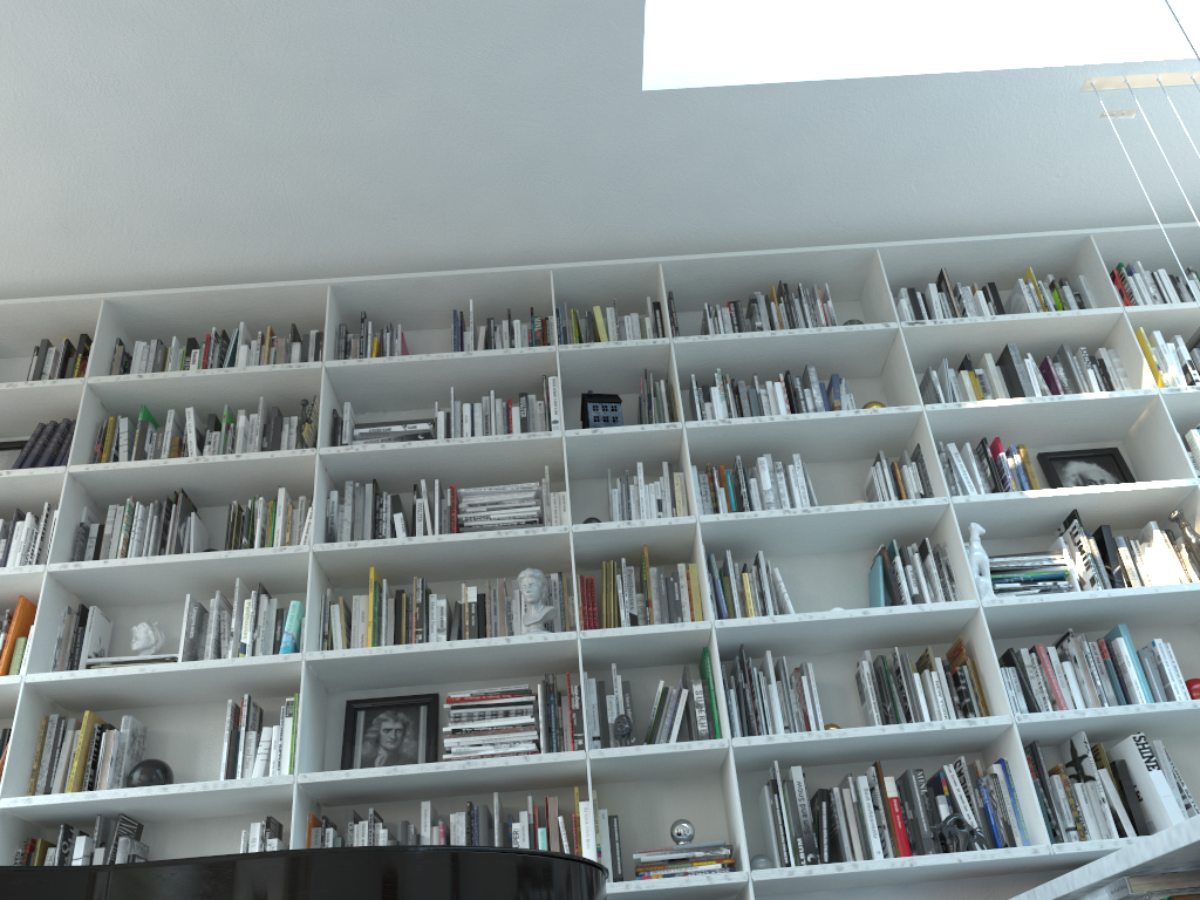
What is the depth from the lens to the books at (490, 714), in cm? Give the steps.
Edge pixels: (449, 716), (532, 712)
True span parallel to the image plane ≈ 26.2 cm
Apparent span = √((532 − 449)² + (716 − 712)²) = 83 px
Focal length ≈ 1040 px
Depth = focal length × true span ÷ apparent span = 1040 × 26.2 ÷ 83 = 328.3 cm
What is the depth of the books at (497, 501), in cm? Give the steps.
Edge pixels: (459, 502), (535, 501)
True span parallel to the image plane ≈ 26.5 cm
Apparent span = √((535 − 459)² + (502 − 501)²) = 76 px
Depth = focal length × true span ÷ apparent span = 1040 × 26.5 ÷ 76 = 362.6 cm
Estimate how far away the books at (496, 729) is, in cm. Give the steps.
Edge pixels: (443, 730), (536, 728)
True span parallel to the image plane ≈ 29.1 cm
Apparent span = √((536 − 443)² + (730 − 728)²) = 93 px
Depth = focal length × true span ÷ apparent span = 1040 × 29.1 ÷ 93 = 325.4 cm
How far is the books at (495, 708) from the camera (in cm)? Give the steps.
Edge pixels: (446, 714), (534, 705)
True span parallel to the image plane ≈ 27.8 cm
Apparent span = √((534 − 446)² + (714 − 705)²) = 88 px
Depth = focal length × true span ÷ apparent span = 1040 × 27.8 ÷ 88 = 328.5 cm
